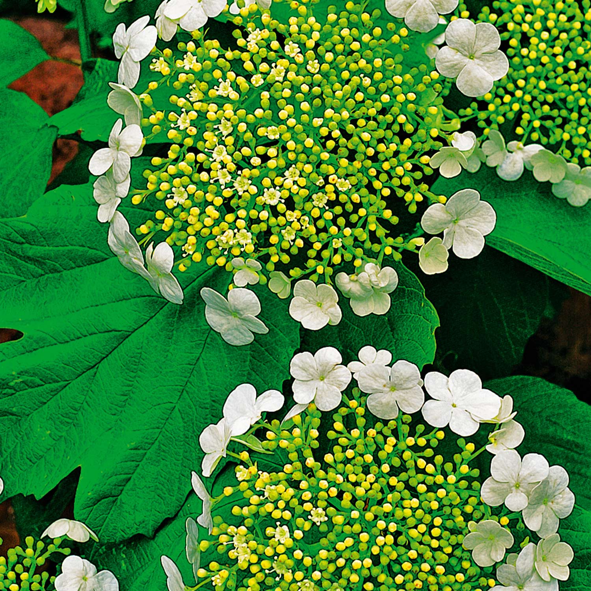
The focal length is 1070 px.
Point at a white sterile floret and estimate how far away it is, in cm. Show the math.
Pixel: (472, 56)
Edges: (459, 18), (484, 94)
Apparent size = sqrt((484 - 459)**2 + (94 - 18)**2) = 80 px
True size ~ 2.0 cm
Distance = focal length * true size / apparent size = 1070 * 2.0 / 80 = 26.8 cm
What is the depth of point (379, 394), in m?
0.268
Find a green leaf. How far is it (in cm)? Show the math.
Pixel: (385, 328)
Edges: (301, 344), (436, 315)
Apparent size = sqrt((436 - 301)**2 + (344 - 315)**2) = 138 px
True size ~ 3.8 cm
Distance = focal length * true size / apparent size = 1070 * 3.8 / 138 = 29.5 cm
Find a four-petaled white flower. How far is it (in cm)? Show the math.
Pixel: (458, 401)
Edges: (425, 388), (497, 412)
Apparent size = sqrt((497 - 425)**2 + (412 - 388)**2) = 76 px
True size ~ 1.9 cm
Distance = focal length * true size / apparent size = 1070 * 1.9 / 76 = 26.8 cm
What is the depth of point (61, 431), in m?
0.298
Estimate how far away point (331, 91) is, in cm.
26.8
